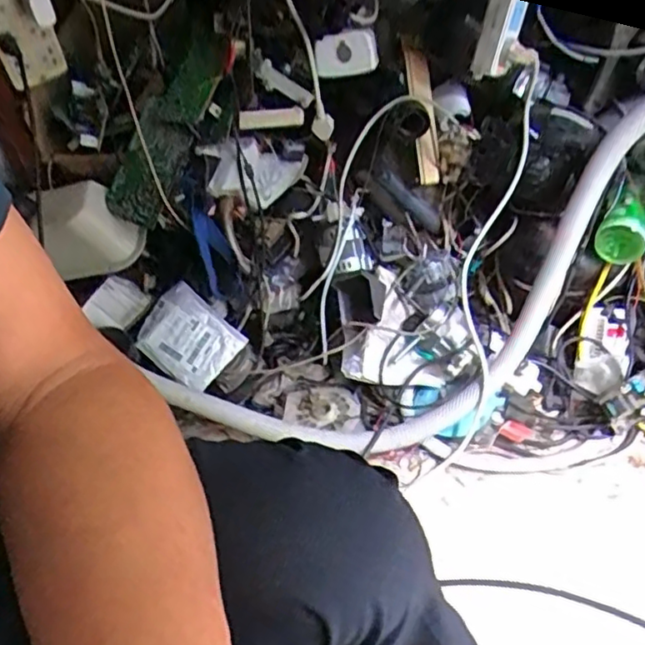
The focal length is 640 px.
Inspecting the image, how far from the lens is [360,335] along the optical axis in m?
0.98

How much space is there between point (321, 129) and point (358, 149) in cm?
13.2

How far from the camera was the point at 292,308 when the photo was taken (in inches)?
42.56

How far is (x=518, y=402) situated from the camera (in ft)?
3.16

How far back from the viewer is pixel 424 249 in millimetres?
993

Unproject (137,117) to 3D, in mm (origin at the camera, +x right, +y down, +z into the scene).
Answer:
(-265, -295, 916)

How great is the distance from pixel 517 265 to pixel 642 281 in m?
0.19

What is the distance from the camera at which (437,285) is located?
40.19 inches

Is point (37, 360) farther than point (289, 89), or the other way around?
point (289, 89)

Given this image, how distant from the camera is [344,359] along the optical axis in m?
0.97

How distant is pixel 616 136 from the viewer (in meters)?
1.00

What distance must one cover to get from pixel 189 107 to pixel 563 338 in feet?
2.15

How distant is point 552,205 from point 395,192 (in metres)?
0.25

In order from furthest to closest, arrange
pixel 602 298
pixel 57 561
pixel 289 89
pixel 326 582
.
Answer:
pixel 602 298
pixel 289 89
pixel 326 582
pixel 57 561

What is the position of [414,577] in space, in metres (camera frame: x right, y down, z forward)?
(0.049, 0.135, 0.337)

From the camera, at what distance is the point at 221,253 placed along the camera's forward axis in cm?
100.3

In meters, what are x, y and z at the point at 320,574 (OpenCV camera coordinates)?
(-0.001, 0.118, 0.299)

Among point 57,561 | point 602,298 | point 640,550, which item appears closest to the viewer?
point 57,561

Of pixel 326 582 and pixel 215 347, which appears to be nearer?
pixel 326 582

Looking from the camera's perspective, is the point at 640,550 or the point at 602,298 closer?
the point at 640,550

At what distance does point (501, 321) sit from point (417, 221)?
0.734 ft

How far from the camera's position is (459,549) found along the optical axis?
0.88 meters

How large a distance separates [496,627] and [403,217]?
62.9cm
